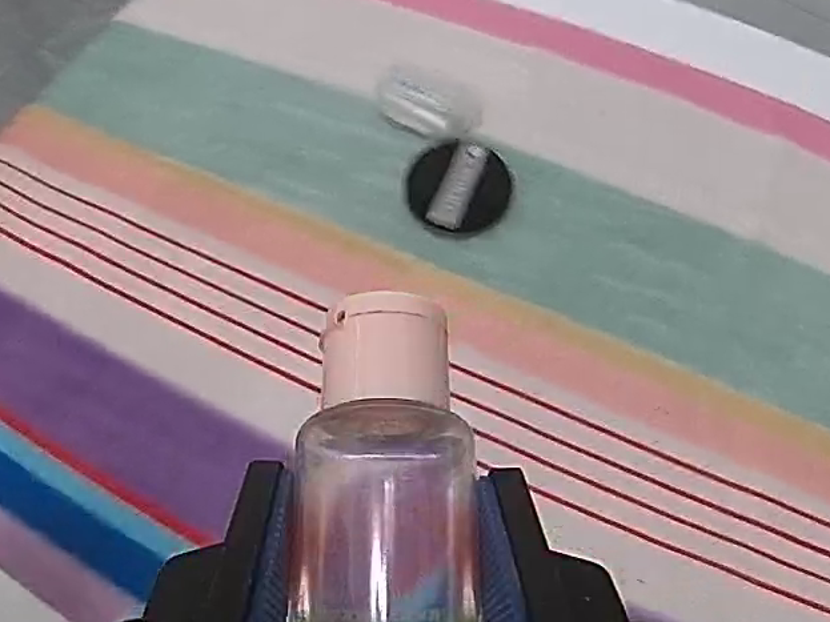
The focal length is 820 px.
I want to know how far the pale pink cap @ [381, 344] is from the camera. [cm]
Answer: Approx. 12.2 centimetres
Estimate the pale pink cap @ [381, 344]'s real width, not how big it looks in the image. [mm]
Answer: Approx. 19 millimetres
